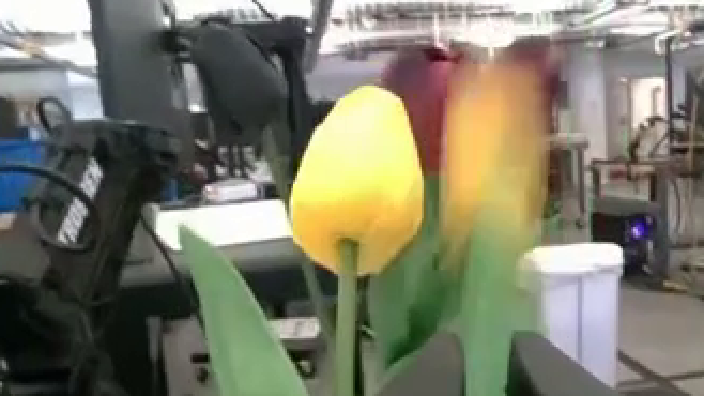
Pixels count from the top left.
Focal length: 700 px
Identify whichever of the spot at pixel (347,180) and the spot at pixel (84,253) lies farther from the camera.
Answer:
The spot at pixel (84,253) is more distant.
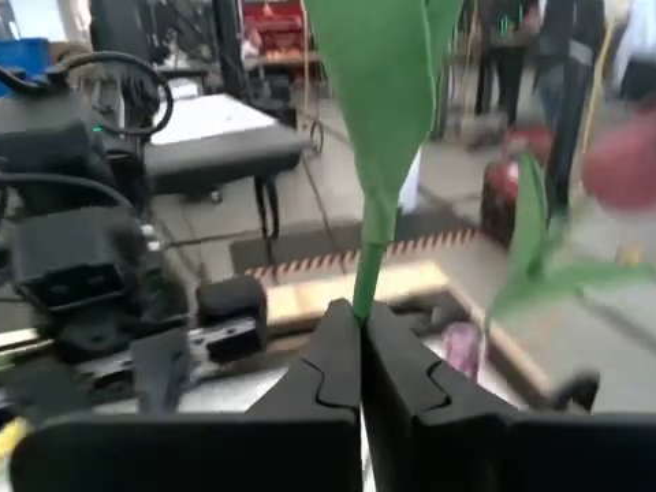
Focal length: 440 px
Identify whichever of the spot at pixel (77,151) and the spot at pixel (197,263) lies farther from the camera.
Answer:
The spot at pixel (197,263) is more distant.
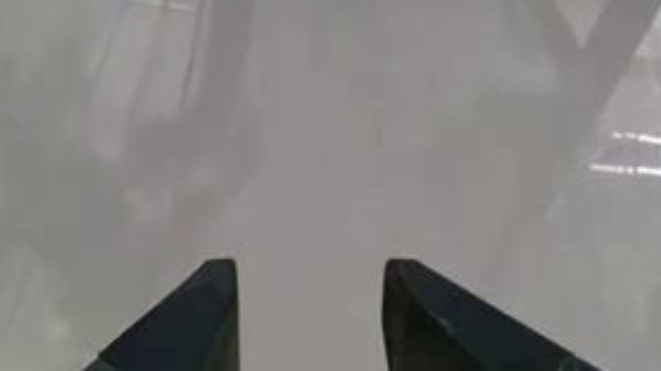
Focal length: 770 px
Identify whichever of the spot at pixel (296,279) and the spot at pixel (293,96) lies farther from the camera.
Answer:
The spot at pixel (293,96) is more distant.
